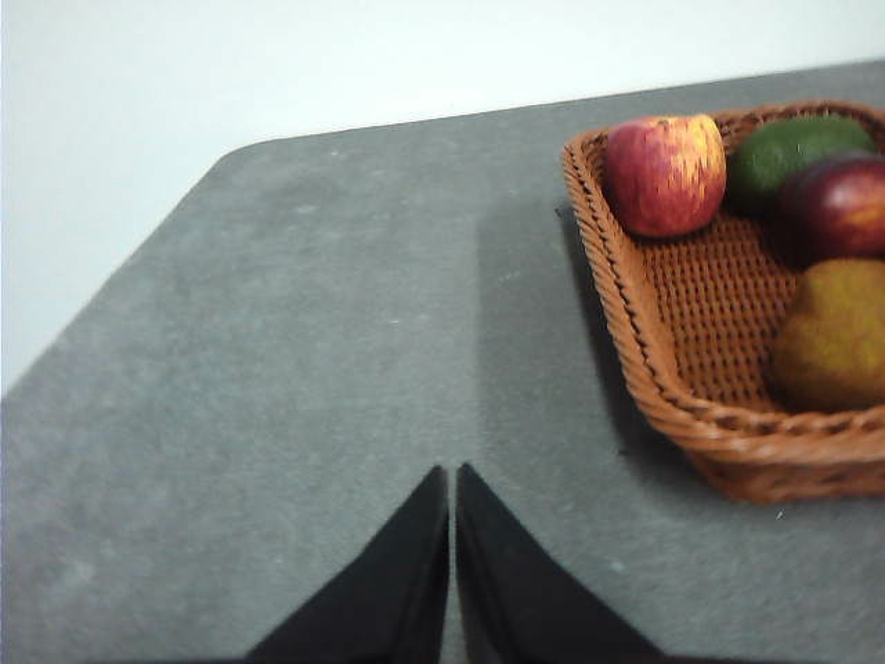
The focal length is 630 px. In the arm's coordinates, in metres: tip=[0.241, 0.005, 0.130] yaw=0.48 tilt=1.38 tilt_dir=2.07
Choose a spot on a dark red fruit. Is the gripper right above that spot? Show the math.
Dark red fruit: at (838, 208)
Going straight down, the gripper lands: below the picture
Gap right in the picture ≈ 0.184 m
Gap up in the picture ≈ 0.205 m
Picture right, in the arm's axes = (cos(yaw), sin(yaw)) = (cos(0.48), sin(0.48)) = (0.887, 0.462)
Picture up, in the arm's axes = (-sin(yaw), cos(yaw)) = (-0.462, 0.887)
Move = gap right × picture right + gap up × picture up = 0.184 × (0.887, 0.462) + 0.205 × (-0.462, 0.887) = (0.068, 0.267) m
Target = tip + move = (0.241, 0.005) + (0.068, 0.267) = (0.309, 0.272) m
Length of the move = √(0.068² + 0.267²) = 0.276 m
Lined up (within 0.02 m)? 0.276 ≥ 0.02, so no
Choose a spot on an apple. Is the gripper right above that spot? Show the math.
Apple: at (665, 173)
Going straight down, the gripper lands: below the picture
Gap right in the picture ≈ 0.116 m
Gap up in the picture ≈ 0.257 m
Picture right, in the arm's axes = (cos(yaw), sin(yaw)) = (cos(0.48), sin(0.48)) = (0.887, 0.462)
Picture up, in the arm's axes = (-sin(yaw), cos(yaw)) = (-0.462, 0.887)
Move = gap right × picture right + gap up × picture up = 0.116 × (0.887, 0.462) + 0.257 × (-0.462, 0.887) = (-0.016, 0.282) m
Target = tip + move = (0.241, 0.005) + (-0.016, 0.282) = (0.225, 0.287) m
Length of the move = √((-0.016)² + 0.282²) = 0.282 m
Lined up (within 0.02 m)? 0.282 ≥ 0.02, so no
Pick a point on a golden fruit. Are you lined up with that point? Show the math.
Golden fruit: at (835, 332)
Going straight down, the gripper lands: below the picture
Gap right in the picture ≈ 0.137 m
Gap up in the picture ≈ 0.112 m
Picture right, in the arm's axes = (cos(yaw), sin(yaw)) = (cos(0.48), sin(0.48)) = (0.887, 0.462)
Picture up, in the arm's axes = (-sin(yaw), cos(yaw)) = (-0.462, 0.887)
Move = gap right × picture right + gap up × picture up = 0.137 × (0.887, 0.462) + 0.112 × (-0.462, 0.887) = (0.070, 0.163) m
Target = tip + move = (0.241, 0.005) + (0.070, 0.163) = (0.311, 0.168) m
Length of the move = √(0.070² + 0.163²) = 0.177 m
Lined up (within 0.02 m)? 0.177 ≥ 0.02, so no
